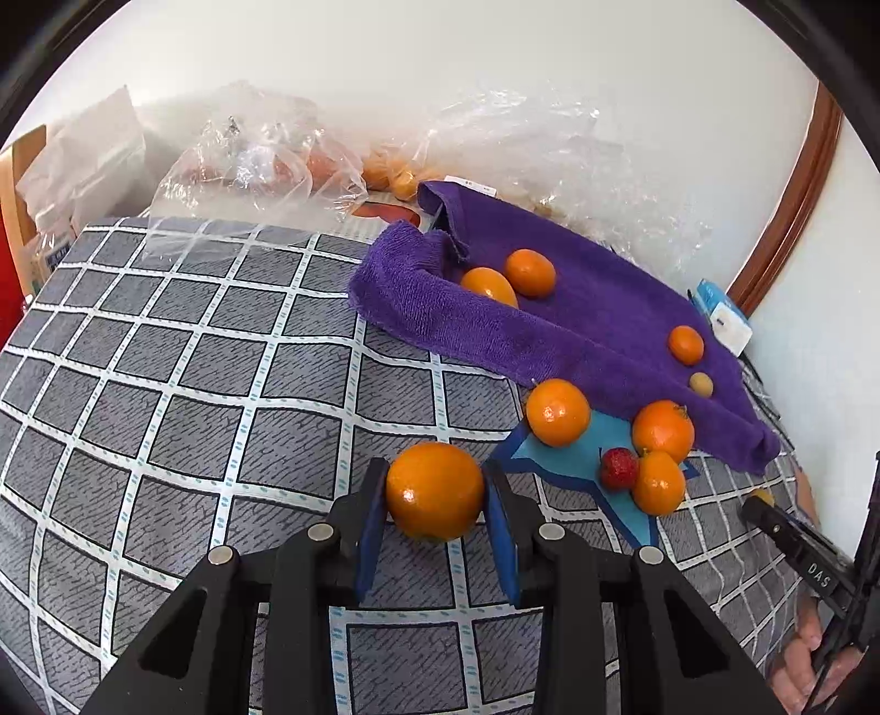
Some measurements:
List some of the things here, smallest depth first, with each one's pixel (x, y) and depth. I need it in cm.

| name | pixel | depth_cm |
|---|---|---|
| clear plastic bag | [262, 157] | 20.6 |
| purple towel | [605, 326] | 25.5 |
| clear plastic bag | [545, 154] | 33.3 |

